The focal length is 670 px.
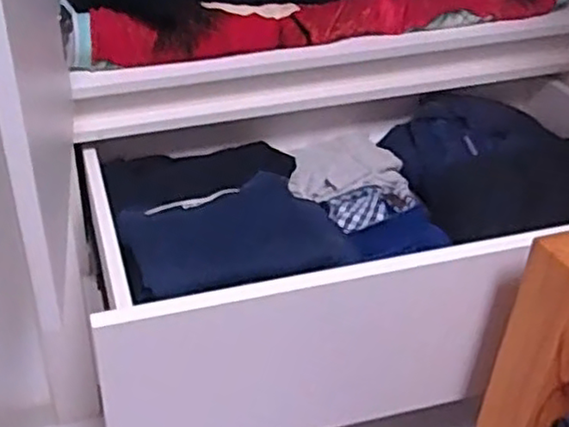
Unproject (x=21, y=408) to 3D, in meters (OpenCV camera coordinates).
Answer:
(-0.478, 0.357, 1.195)

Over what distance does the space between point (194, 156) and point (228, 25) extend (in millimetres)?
223

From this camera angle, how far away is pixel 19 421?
1.200 meters

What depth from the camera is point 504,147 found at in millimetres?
1155

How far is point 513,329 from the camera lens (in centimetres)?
76.8

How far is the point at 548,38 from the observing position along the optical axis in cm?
117.7

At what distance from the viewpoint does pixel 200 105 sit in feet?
3.318

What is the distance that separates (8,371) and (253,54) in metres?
0.700

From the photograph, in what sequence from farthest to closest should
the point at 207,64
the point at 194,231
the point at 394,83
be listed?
the point at 394,83 > the point at 207,64 > the point at 194,231

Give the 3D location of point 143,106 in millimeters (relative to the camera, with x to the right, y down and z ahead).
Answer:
(-210, -160, 981)

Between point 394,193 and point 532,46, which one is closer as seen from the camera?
point 394,193

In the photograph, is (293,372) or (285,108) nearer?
(293,372)

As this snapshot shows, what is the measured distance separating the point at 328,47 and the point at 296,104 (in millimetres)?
98

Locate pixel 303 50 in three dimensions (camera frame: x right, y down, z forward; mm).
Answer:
(27, -246, 1019)

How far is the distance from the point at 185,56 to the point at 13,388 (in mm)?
676

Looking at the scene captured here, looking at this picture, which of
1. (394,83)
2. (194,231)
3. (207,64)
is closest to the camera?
(194,231)

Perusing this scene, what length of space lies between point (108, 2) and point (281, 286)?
1.696 feet

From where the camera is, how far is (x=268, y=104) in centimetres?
104.2

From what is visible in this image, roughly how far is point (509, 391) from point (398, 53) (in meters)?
0.532

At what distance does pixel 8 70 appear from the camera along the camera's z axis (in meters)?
0.423

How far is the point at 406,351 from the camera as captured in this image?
0.861 m

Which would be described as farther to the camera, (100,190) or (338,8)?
(338,8)

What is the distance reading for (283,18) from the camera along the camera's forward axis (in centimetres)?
99.7
